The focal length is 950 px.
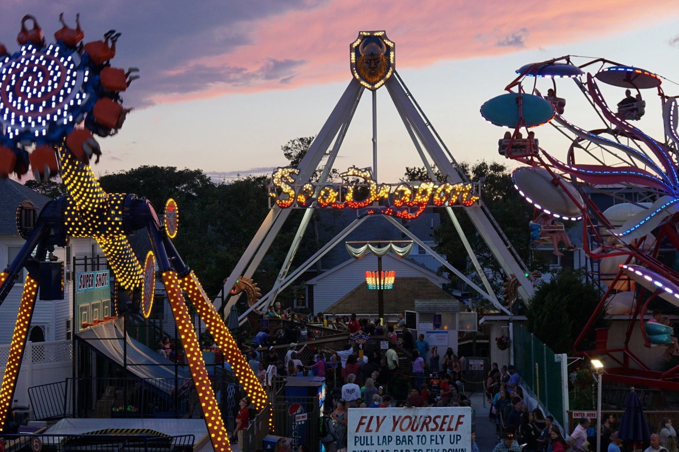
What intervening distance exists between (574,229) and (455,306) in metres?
27.1

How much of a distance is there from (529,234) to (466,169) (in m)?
22.3

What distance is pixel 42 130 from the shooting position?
60.4 ft

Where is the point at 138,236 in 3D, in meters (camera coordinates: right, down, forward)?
(-10.86, 0.59, 51.07)

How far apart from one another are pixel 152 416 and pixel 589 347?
12062 mm

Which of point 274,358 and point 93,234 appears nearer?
point 93,234

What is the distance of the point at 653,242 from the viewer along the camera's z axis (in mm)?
26453

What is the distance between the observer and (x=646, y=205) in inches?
1121

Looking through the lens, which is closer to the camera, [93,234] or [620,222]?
[93,234]

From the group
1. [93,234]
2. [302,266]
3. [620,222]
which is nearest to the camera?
[93,234]

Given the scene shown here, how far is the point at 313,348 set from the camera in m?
29.8

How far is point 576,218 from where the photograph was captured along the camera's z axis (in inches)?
947

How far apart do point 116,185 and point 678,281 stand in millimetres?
56009

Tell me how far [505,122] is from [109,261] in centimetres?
1008

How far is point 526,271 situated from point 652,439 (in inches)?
1038

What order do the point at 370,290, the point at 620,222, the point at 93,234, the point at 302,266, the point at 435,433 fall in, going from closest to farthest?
the point at 435,433, the point at 93,234, the point at 620,222, the point at 302,266, the point at 370,290

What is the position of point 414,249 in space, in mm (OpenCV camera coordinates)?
(4529, 1413, 57840)

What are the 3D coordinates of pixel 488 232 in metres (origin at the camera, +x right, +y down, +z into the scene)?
(5.26, 0.22, 33.86)

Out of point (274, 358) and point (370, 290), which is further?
point (370, 290)

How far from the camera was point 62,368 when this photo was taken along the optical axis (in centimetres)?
2517

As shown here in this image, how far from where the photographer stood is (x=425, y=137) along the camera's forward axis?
113 feet

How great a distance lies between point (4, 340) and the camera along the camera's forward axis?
3242 centimetres

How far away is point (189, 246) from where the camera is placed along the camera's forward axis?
49891mm
